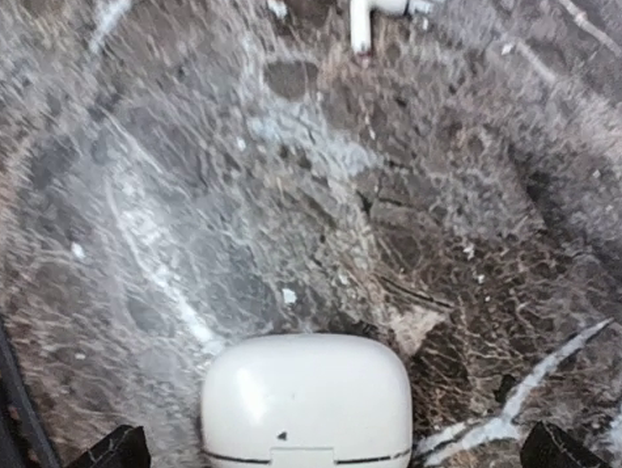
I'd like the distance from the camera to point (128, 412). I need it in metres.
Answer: 0.125
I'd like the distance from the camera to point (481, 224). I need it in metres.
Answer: 0.124
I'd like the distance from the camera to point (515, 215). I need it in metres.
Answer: 0.123
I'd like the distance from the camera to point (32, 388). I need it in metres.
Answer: 0.128
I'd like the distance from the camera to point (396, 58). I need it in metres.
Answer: 0.134
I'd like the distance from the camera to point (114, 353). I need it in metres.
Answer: 0.128
